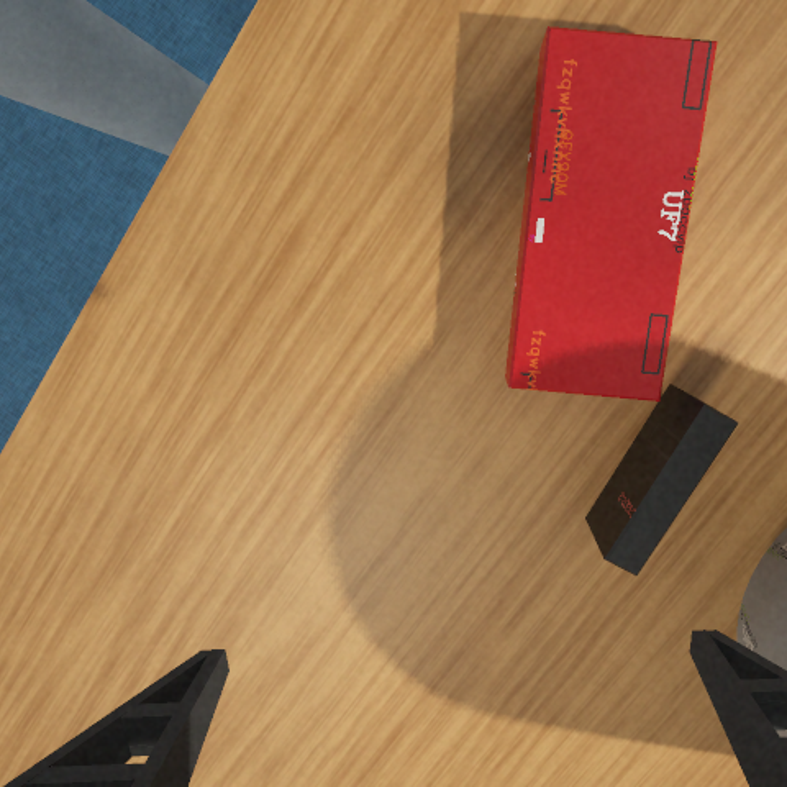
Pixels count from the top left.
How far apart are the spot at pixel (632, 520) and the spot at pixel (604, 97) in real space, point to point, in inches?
5

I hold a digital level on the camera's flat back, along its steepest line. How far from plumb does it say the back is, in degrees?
76

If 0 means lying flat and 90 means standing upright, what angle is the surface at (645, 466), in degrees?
90

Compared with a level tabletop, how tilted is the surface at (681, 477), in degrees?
0

